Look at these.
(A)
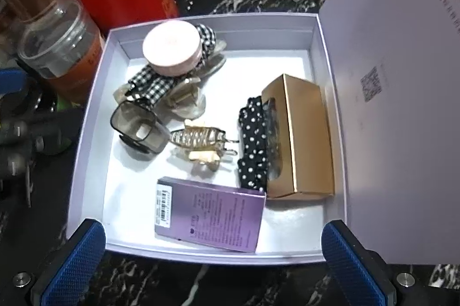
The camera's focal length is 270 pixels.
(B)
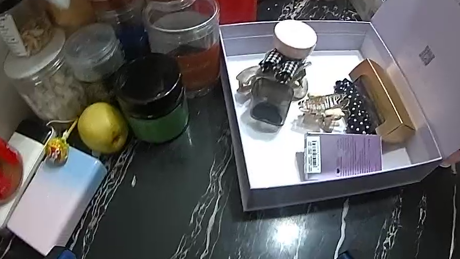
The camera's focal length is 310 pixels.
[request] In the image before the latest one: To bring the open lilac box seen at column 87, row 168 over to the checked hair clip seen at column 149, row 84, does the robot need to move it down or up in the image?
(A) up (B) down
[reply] A
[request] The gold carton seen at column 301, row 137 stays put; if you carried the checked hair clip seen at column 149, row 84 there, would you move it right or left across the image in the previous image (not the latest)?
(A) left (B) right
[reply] B
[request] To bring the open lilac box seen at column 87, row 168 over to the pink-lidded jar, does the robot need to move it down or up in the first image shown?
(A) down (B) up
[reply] B
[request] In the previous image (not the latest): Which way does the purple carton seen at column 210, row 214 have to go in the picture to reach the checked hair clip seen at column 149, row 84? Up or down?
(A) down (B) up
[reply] B
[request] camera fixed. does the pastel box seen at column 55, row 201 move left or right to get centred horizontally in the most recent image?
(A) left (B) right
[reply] B
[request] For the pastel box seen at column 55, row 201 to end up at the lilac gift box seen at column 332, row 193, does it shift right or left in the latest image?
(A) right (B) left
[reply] A
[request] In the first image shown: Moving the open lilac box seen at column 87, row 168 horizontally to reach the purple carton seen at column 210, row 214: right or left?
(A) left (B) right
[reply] B
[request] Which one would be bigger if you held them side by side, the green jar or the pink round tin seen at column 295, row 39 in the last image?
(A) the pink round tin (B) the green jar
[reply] B
